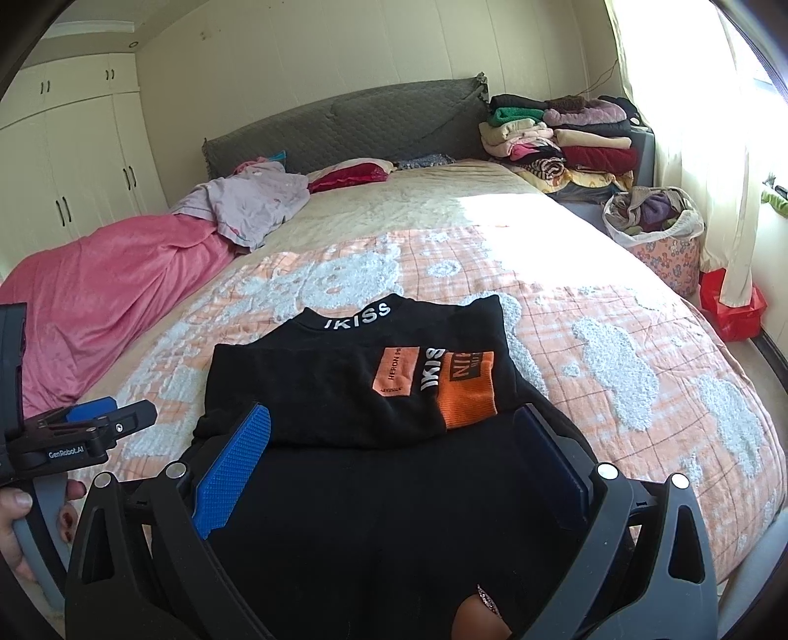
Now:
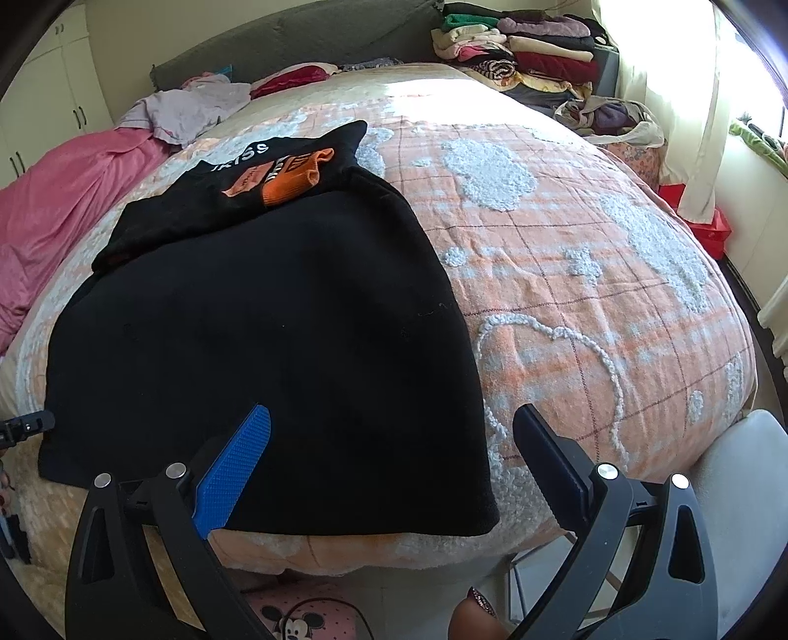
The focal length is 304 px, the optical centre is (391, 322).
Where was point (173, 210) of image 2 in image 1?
[302, 391]
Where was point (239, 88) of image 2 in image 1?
[295, 180]
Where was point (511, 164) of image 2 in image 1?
[636, 360]
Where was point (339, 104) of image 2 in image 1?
[427, 232]
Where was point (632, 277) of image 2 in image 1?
[718, 469]
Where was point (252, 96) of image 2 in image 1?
[310, 191]
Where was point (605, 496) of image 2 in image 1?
on the gripper
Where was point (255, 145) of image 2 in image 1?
[376, 306]
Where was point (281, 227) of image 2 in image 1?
[480, 468]
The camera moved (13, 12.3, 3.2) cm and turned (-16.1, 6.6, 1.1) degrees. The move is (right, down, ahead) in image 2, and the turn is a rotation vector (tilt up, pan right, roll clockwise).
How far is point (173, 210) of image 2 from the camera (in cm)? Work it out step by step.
In image 1: (302, 391)
Lens distortion: too large to triangulate
Estimated depth ≈ 27.4 cm
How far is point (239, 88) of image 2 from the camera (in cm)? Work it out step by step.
In image 1: (295, 180)
Lens distortion: too large to triangulate
Estimated depth ≈ 113.7 cm
